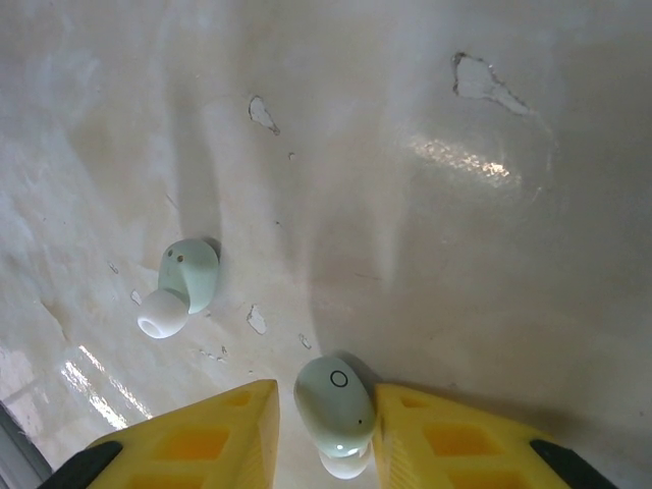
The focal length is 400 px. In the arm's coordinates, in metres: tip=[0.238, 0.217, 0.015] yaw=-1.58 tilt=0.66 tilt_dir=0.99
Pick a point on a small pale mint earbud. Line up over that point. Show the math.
Small pale mint earbud: pixel (335, 411)
Spot straight below the gripper: (328, 400)
Offset right in the picture ≈ 0.005 m
Offset up in the picture ≈ 0.001 m
Picture right, in the arm's axes = (cos(yaw), sin(yaw)) = (cos(-1.58), sin(-1.58)) = (-0.009, -1.000)
Picture up, in the arm's axes = (-sin(yaw), cos(yaw)) = (1.000, -0.009)
Move = offset right * picture right + offset up * picture up = 0.005 * (-0.009, -1.000) + 0.001 * (1.000, -0.009) = (0.001, -0.005) m
New position = tip + move = (0.238, 0.217) + (0.001, -0.005) = (0.239, 0.212) m
Distance to move = sqrt(0.001^2 + (-0.005)^2) = 0.005 m
Lined up already (within 0.02 m)? 0.005 < 0.02, so yes
